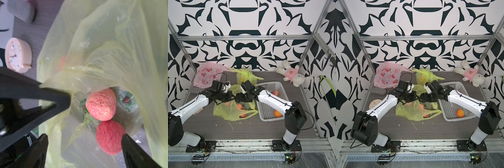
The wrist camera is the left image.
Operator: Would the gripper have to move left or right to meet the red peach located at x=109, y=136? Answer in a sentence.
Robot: To line up with the red peach located at x=109, y=136, the gripper must shift right.
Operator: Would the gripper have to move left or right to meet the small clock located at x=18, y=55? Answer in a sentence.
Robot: To line up with the small clock located at x=18, y=55, the gripper must shift left.
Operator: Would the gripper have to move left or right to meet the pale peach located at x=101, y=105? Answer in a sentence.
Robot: To line up with the pale peach located at x=101, y=105, the gripper must shift right.
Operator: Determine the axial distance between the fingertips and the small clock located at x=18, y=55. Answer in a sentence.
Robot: Along where the gripper points, the separation between its tips and the small clock located at x=18, y=55 is 29cm.
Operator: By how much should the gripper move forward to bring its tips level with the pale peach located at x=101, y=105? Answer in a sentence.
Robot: To be level with the pale peach located at x=101, y=105, the gripper must still advance 8cm.
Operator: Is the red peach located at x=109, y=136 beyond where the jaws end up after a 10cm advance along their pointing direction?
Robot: no
